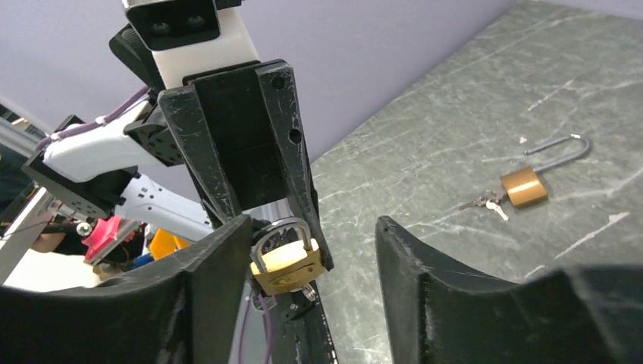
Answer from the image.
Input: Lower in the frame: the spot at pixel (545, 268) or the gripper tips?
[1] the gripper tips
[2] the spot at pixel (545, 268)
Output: [2] the spot at pixel (545, 268)
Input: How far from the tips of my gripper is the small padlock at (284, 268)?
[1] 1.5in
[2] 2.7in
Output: [1] 1.5in
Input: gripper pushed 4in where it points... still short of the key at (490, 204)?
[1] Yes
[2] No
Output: [1] Yes
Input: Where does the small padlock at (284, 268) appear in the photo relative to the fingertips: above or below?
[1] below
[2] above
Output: [1] below
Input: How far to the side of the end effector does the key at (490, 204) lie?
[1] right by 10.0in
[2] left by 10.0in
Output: [1] right by 10.0in
